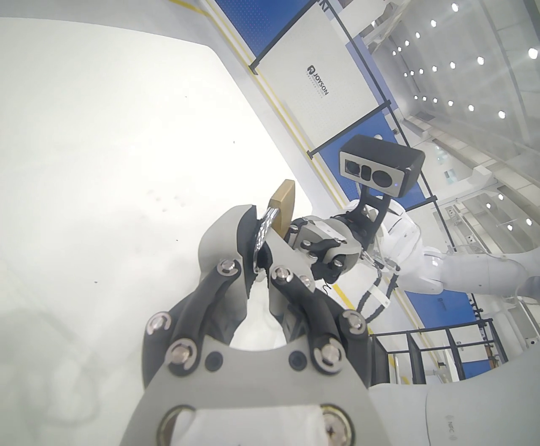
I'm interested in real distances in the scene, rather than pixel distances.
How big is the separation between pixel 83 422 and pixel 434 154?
19.715 ft

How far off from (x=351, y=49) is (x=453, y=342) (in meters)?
3.006

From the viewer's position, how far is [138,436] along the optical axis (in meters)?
0.043

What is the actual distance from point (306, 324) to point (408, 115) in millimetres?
6655

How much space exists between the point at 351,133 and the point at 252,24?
175.5 cm

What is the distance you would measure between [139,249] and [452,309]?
4533 mm

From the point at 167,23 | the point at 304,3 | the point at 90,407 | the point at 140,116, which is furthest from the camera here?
the point at 304,3

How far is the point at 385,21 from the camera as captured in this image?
3.871 m

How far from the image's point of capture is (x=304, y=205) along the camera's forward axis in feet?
2.218

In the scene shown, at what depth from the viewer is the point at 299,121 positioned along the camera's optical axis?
2715mm

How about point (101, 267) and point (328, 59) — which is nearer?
point (101, 267)

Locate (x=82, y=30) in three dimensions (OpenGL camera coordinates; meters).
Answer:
(-0.273, 0.292, -0.267)

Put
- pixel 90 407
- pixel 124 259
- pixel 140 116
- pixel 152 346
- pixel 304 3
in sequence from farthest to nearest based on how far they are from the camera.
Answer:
pixel 304 3 → pixel 140 116 → pixel 124 259 → pixel 90 407 → pixel 152 346

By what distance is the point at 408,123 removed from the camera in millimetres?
4810

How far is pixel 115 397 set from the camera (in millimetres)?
170

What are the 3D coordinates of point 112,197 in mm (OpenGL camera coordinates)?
(-175, 30, -229)

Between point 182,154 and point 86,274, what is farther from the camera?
point 182,154

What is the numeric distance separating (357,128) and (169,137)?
276.7cm

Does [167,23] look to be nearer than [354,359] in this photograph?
No

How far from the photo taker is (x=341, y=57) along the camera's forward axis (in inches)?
84.96

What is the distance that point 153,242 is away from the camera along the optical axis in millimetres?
247

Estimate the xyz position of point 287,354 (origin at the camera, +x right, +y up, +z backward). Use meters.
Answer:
(0.008, -0.040, -0.061)

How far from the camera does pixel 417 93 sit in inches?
181.54
